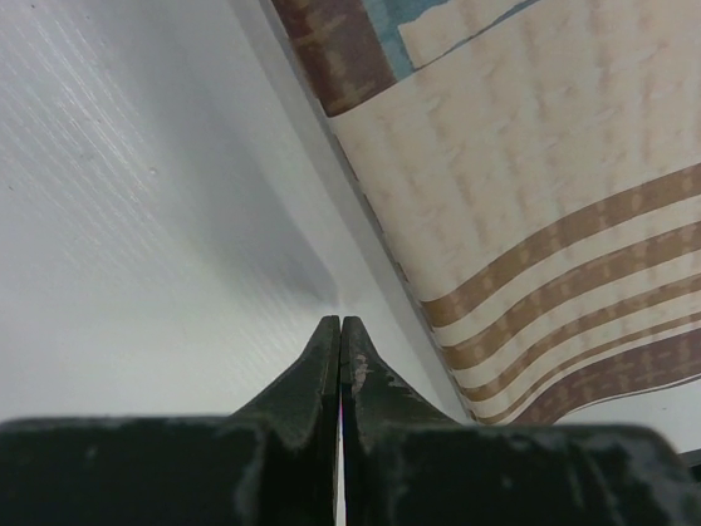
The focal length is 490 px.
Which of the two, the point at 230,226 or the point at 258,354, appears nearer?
the point at 230,226

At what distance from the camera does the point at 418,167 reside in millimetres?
111

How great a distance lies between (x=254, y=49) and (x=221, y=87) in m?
0.011

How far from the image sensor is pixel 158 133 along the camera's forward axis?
10.7 cm

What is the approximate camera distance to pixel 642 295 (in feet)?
0.538

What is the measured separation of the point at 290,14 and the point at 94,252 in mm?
81

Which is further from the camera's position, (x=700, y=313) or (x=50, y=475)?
(x=700, y=313)

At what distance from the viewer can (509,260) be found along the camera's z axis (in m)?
0.139

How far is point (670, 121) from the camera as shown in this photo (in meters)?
0.119

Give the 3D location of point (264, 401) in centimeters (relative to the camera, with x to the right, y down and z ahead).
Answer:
(-1.5, 2.4, 8.6)

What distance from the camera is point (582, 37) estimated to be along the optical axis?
0.334ft

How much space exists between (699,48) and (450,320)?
87 millimetres

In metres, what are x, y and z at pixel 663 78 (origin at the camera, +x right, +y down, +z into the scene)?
(0.070, -0.041, 0.111)

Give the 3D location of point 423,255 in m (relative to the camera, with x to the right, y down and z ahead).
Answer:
(0.018, -0.002, 0.127)

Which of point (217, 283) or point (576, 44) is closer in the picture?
point (576, 44)

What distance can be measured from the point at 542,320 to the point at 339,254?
74mm

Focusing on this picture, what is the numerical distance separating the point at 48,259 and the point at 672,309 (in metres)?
0.195

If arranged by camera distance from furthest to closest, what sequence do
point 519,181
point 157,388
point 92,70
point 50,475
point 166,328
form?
point 157,388, point 166,328, point 519,181, point 92,70, point 50,475

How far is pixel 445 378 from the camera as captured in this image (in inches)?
7.14

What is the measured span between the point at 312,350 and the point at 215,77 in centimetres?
6.2

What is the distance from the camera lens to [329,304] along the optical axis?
0.148 meters

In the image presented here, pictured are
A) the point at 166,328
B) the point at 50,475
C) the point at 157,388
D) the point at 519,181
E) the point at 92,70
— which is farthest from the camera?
the point at 157,388

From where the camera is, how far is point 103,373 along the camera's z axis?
162 millimetres
